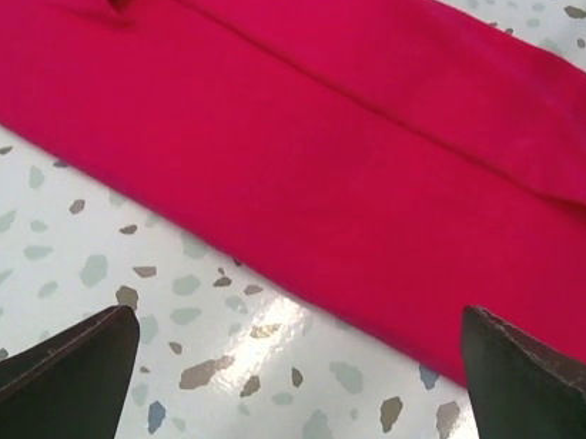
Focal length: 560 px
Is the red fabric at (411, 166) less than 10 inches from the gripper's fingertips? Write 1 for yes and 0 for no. 1
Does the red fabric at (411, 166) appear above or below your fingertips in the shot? above
